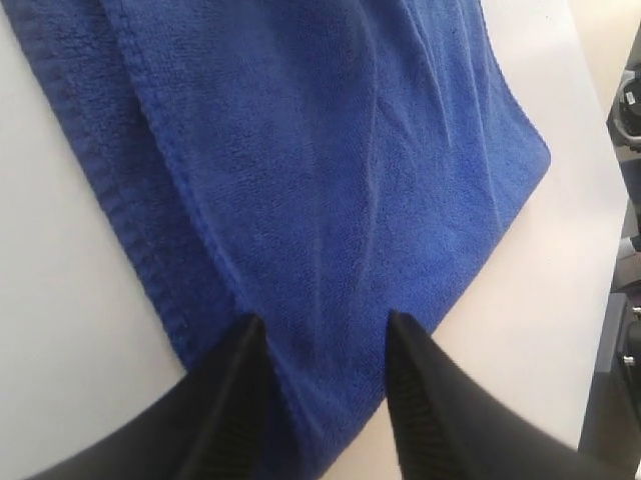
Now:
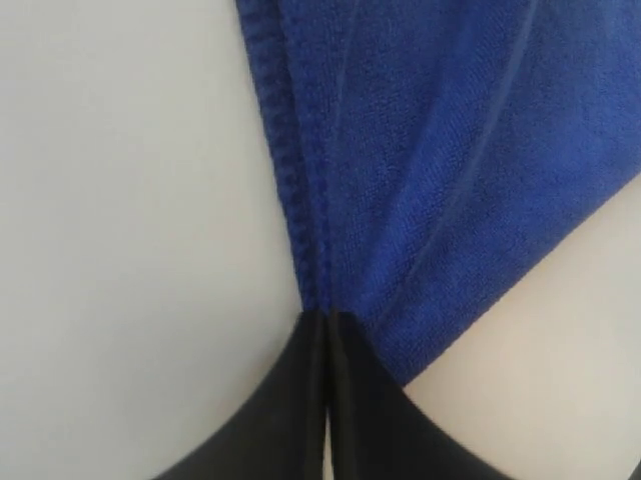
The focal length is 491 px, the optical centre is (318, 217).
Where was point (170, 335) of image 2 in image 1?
out of view
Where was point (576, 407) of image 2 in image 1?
out of view
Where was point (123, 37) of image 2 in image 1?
out of view
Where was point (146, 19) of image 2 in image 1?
out of view
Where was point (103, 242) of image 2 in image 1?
out of view
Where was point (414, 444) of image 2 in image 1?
on the gripper
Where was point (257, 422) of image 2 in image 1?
on the gripper
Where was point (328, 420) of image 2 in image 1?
on the gripper
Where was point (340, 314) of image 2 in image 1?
on the gripper
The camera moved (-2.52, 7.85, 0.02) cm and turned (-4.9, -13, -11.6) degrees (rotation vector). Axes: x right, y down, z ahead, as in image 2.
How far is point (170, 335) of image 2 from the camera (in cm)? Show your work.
In image 1: out of view, so can't triangulate
Depth by eye ≈ 10.7 cm
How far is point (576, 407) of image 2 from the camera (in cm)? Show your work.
In image 1: out of view, so can't triangulate
Depth by eye ≈ 19.8 cm
